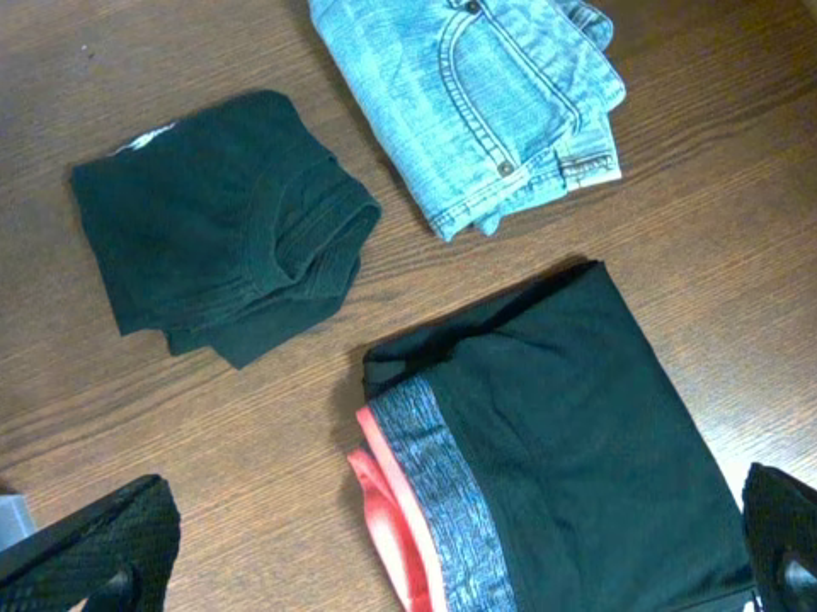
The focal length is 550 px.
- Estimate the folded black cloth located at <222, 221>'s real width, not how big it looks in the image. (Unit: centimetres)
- About 16.6 cm, judging by the image.
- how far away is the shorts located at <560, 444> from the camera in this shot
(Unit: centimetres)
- I'd estimate 33.2 cm.
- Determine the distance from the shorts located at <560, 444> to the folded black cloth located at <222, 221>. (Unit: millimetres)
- It's about 246 mm.
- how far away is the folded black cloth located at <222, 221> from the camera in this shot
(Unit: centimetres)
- Roughly 33.6 cm from the viewpoint.
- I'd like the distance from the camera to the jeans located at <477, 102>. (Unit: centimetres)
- Close to 34.8 cm.
